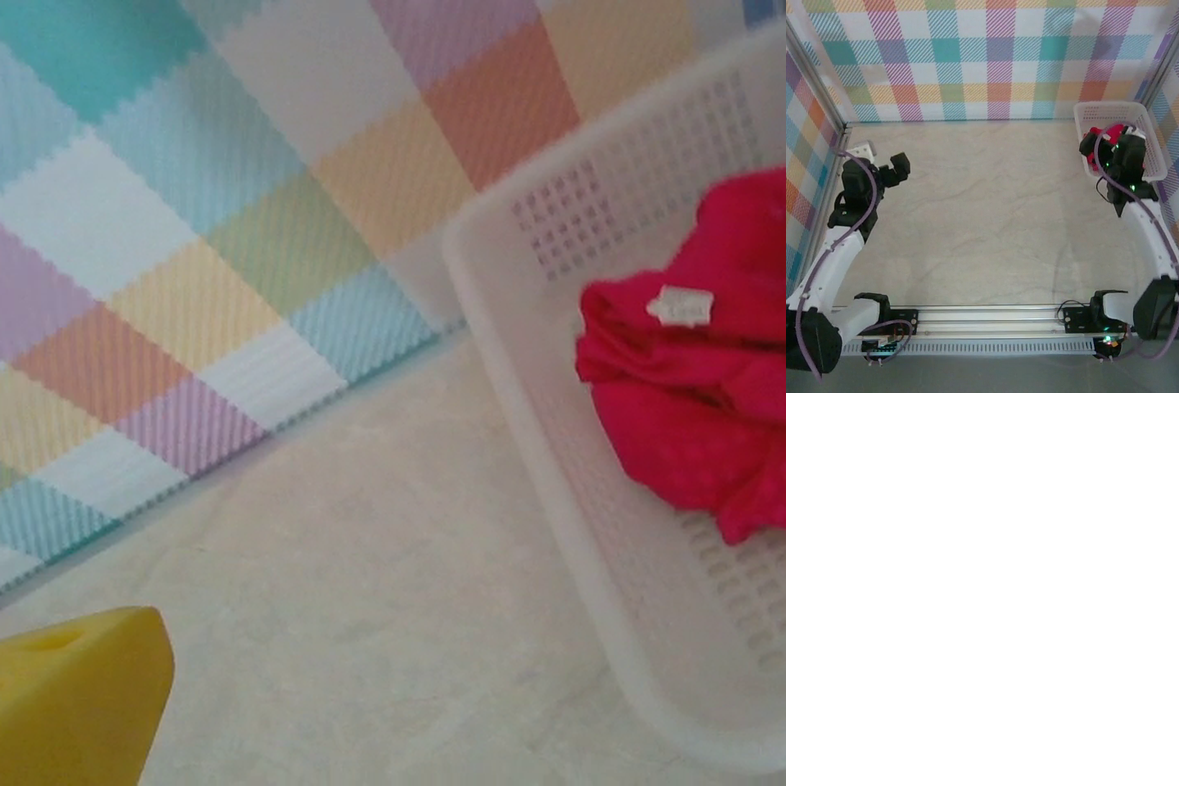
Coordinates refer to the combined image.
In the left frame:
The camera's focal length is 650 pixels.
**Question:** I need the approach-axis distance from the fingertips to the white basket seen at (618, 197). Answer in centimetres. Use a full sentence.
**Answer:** Counting only the direction the gripper points, the white basket seen at (618, 197) is ahead of the jaw tips by 37.8 cm.

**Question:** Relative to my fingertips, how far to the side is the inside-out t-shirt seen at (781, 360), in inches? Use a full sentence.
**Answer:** Centering the tool tip on the inside-out t-shirt seen at (781, 360) calls for a sideways translation of 5.0 in right.

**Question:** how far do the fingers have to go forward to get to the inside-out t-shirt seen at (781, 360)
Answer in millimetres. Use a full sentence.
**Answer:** To be level with the inside-out t-shirt seen at (781, 360), the gripper must still advance 186 mm.

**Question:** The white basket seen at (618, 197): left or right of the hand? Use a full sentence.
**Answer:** Relative to the gripper, the white basket seen at (618, 197) is on the right.

